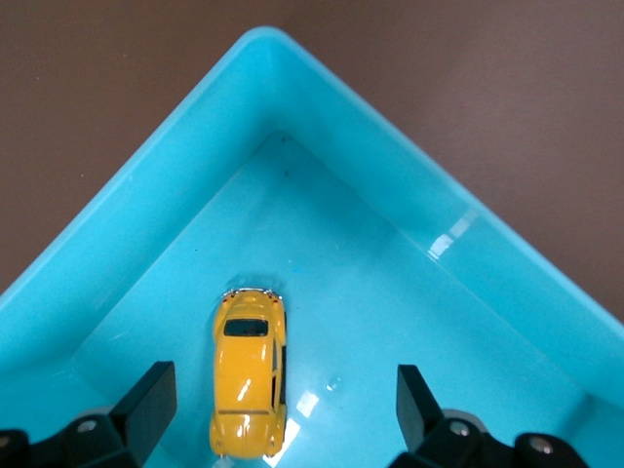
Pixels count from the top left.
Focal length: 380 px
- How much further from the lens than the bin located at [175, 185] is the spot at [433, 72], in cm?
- Close to 6.7cm.
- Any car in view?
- yes
